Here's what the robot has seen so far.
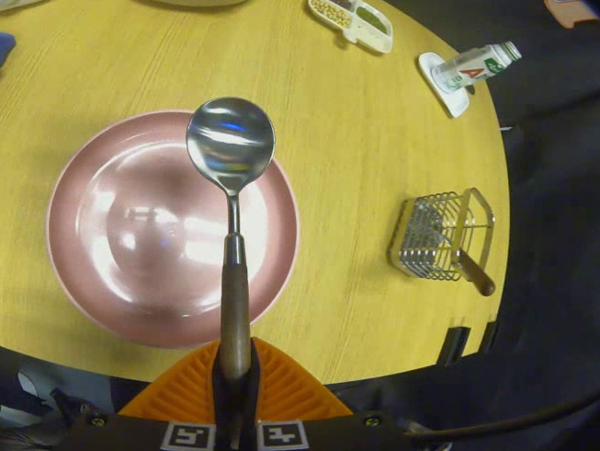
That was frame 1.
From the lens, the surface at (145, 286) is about twenty-one centimetres away.
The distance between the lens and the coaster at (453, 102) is fifty centimetres.
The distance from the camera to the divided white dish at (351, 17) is thirty-nine centimetres.
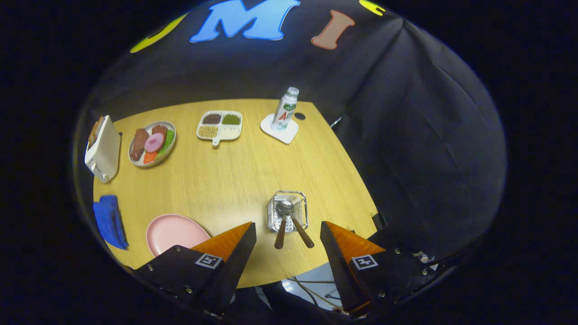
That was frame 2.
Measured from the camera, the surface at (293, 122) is sixty-four centimetres away.
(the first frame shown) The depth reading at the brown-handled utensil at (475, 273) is twenty-four centimetres.
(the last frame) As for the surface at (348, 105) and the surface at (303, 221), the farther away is the surface at (348, 105).
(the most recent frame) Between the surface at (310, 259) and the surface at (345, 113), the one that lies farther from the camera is the surface at (345, 113).
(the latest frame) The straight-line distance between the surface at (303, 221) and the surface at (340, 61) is eighty-two centimetres.
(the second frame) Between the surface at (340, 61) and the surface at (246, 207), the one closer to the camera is the surface at (246, 207).
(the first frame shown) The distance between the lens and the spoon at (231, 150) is fourteen centimetres.
